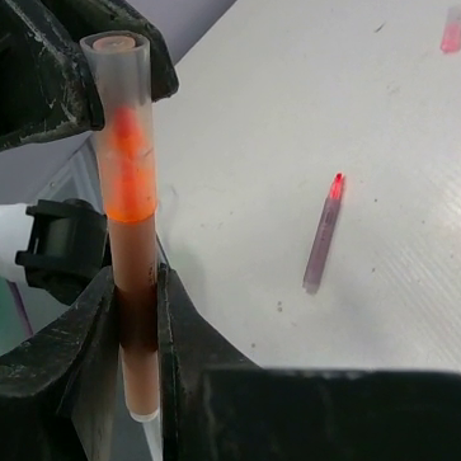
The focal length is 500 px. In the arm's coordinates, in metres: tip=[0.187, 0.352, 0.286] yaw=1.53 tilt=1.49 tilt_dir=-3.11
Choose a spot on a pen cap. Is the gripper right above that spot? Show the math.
Pen cap: pixel (117, 55)
Spot straight below the gripper: (438, 422)
Error right in the picture ≈ 0.051 m (measured in the arm's xy plane; from this camera angle, the point appears left of the landing spot)
Error up in the picture ≈ 0.007 m
Picture right, in the arm's axes = (cos(yaw), sin(yaw)) = (cos(1.53), sin(1.53)) = (0.041, 0.999)
Picture up, in the arm's axes = (-sin(yaw), cos(yaw)) = (-0.999, 0.041)
Move = error right × picture right + error up × picture up = 0.051 × (0.041, 0.999) + 0.007 × (-0.999, 0.041) = (-0.005, 0.051) m
Target = tip + move = (0.187, 0.352) + (-0.005, 0.051) = (0.182, 0.403) m
Length of the move = √((-0.005)² + 0.051²) = 0.051 m
Lined up (within 0.02 m)? 0.051 ≥ 0.02, so no
